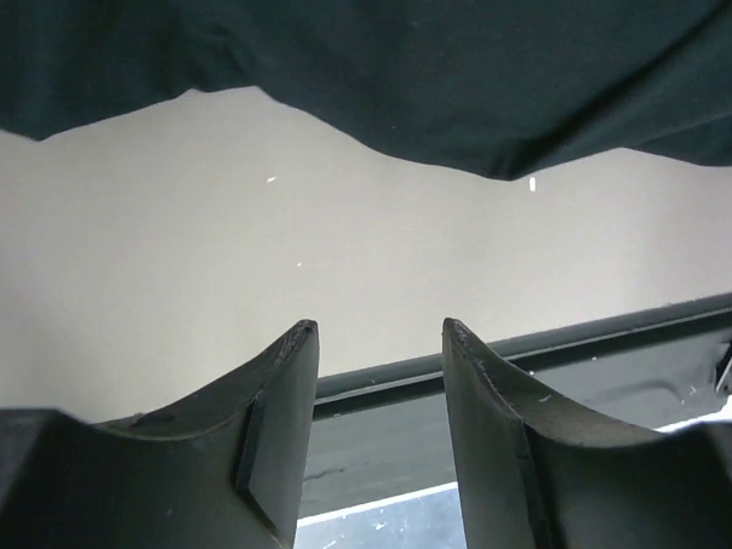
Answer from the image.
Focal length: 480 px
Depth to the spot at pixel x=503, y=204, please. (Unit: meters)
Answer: 0.265 m
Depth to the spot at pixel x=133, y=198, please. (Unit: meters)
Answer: 0.222 m
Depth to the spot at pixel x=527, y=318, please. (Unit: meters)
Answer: 0.324 m
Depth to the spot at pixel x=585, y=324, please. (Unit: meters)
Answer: 0.341 m
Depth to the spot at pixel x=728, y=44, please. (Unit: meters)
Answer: 0.207 m
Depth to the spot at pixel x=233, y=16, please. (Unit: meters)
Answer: 0.174 m
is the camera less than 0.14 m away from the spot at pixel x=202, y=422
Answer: yes
